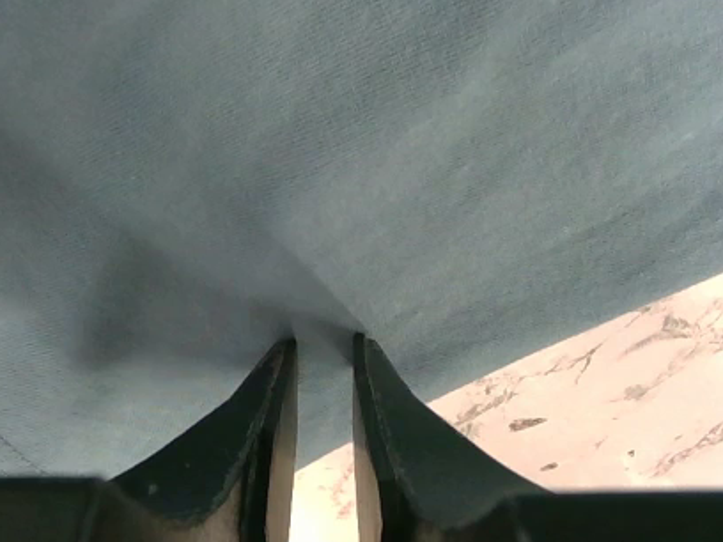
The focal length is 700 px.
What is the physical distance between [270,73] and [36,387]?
3.47 inches

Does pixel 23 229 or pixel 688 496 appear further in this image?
pixel 23 229

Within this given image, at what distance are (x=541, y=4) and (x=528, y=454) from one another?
0.15 metres

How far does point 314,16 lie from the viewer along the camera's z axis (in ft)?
0.32

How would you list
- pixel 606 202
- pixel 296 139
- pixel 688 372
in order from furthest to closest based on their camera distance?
1. pixel 688 372
2. pixel 606 202
3. pixel 296 139

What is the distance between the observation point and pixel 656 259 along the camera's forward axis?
6.04 inches

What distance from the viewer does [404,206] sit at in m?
0.13

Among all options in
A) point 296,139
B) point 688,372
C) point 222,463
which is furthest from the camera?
point 688,372

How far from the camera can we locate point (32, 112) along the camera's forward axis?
0.10m

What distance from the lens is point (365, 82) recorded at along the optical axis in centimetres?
10.6

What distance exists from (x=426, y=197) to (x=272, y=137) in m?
0.03

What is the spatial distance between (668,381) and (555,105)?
0.11 m

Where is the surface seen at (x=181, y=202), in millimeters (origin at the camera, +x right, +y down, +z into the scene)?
(-31, -12, 116)

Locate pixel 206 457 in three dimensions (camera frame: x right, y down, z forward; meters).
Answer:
(-0.019, 0.023, 0.083)

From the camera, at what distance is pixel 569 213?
0.14 metres

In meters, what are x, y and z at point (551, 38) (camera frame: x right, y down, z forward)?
(0.029, -0.036, 0.107)

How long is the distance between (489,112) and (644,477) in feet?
0.58

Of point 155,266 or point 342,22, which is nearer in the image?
point 342,22

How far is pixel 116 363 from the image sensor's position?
0.14m

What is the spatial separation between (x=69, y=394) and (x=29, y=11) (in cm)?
8.8

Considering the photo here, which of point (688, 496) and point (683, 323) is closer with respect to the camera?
point (688, 496)

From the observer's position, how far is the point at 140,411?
15.8 cm

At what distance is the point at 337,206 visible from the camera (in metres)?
0.12
